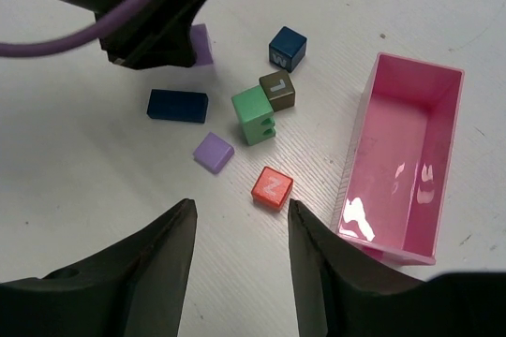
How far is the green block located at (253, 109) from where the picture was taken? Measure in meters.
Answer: About 0.324 m from the camera.
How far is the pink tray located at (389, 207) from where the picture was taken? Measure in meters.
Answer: About 0.348 m from the camera.
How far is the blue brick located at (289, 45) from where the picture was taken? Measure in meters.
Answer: About 0.374 m from the camera.
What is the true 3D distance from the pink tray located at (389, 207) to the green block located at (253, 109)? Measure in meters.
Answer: About 0.159 m, straight-line.
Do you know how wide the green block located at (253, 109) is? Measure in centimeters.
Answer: 3.1 cm wide.
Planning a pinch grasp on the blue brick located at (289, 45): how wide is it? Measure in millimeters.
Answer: Best guess: 38 mm.
